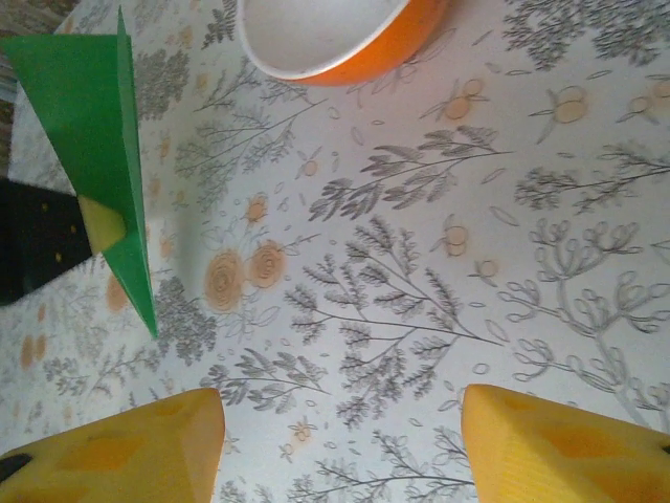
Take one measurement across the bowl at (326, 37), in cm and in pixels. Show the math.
Real size ~ 8.8 cm
Opposite edges: (242, 42), (425, 42)
Size in pixels = 425 - 242 = 183 px
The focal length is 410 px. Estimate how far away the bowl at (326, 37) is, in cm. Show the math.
Distance from the camera = focal length * real size / size in pixels = 410 * 8.8 / 183 = 19.7 cm
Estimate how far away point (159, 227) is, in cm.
33.2
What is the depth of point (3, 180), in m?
0.20
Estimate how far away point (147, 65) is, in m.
0.38
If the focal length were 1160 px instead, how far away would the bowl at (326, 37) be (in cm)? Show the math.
Distance from the camera = focal length * real size / size in pixels = 1160 * 8.8 / 183 = 55.8 cm
